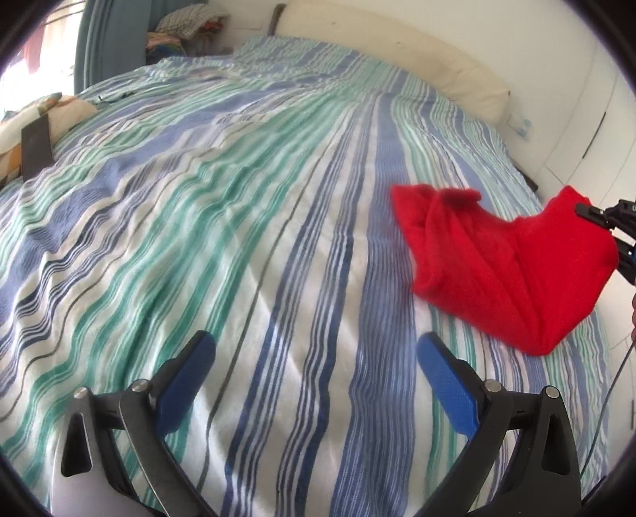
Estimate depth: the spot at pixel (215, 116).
311 millimetres

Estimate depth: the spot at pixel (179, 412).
63 millimetres

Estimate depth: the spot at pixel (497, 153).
881 millimetres

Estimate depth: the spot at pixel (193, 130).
265 millimetres

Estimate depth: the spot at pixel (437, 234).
220 millimetres

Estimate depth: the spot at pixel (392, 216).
247 millimetres

